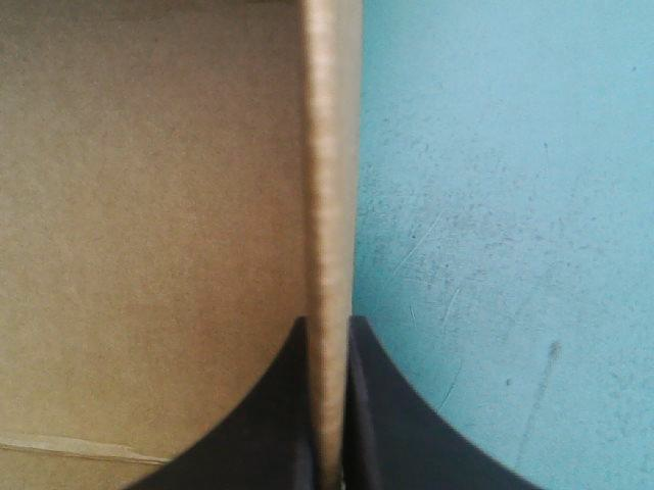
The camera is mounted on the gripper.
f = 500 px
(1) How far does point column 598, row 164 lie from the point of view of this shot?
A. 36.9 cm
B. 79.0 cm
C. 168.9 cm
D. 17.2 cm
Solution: A
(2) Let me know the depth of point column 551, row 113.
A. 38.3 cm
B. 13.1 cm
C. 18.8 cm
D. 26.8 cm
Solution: A
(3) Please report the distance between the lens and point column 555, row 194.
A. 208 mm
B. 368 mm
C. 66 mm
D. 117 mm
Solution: B
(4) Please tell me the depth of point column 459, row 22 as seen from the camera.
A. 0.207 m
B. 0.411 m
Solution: B
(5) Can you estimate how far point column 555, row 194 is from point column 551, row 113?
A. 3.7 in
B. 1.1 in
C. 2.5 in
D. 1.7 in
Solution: C
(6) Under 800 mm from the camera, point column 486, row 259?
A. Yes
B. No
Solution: A
